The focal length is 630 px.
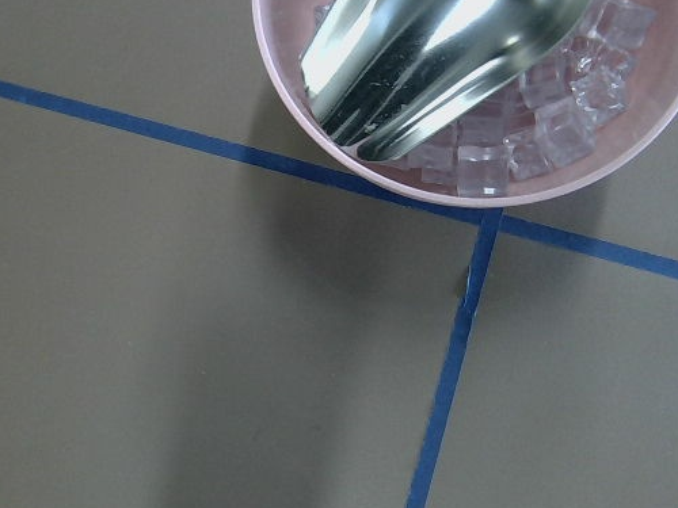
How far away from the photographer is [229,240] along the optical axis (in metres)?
0.37

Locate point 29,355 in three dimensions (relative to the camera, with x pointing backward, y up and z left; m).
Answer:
(-0.362, -0.060, 0.181)

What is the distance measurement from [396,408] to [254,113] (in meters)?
0.19

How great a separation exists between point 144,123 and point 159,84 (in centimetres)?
2.6

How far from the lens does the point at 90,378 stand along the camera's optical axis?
0.36 m

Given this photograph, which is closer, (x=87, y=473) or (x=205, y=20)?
(x=87, y=473)

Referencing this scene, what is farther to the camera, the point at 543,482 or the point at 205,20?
the point at 205,20

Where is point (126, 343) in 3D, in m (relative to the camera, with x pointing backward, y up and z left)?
(-0.362, -0.052, 0.123)

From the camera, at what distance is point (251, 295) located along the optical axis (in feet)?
1.19

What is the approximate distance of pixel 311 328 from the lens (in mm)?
360

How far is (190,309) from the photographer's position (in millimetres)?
363

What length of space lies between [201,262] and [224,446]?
4.16 inches

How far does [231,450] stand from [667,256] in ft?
0.88

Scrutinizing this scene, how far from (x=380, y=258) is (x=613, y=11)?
0.17 meters

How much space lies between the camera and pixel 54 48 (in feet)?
1.25

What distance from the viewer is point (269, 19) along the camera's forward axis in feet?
0.95

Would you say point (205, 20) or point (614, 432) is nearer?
point (614, 432)

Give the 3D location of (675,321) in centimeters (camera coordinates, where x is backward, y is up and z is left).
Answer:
(-35.4, -3.7, -18.6)

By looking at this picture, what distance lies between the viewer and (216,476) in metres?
0.35

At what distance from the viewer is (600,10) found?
1.041 ft

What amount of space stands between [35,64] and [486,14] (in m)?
0.27
